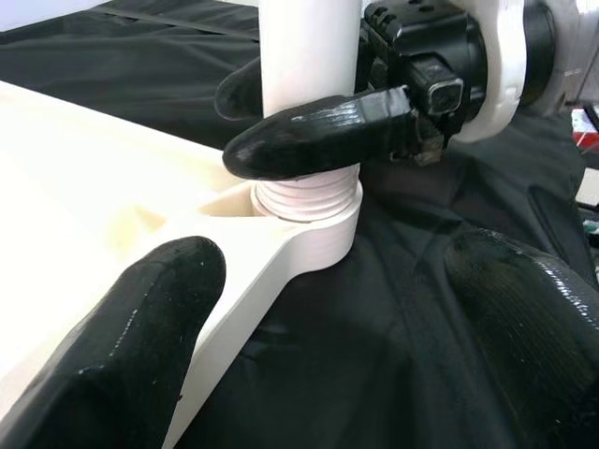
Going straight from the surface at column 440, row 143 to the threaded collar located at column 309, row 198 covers 5.9 centimetres.
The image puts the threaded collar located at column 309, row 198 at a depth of 16.7 centimetres.
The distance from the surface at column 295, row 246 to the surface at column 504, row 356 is 11.1 centimetres.
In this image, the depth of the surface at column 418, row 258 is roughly 20.0 centimetres.
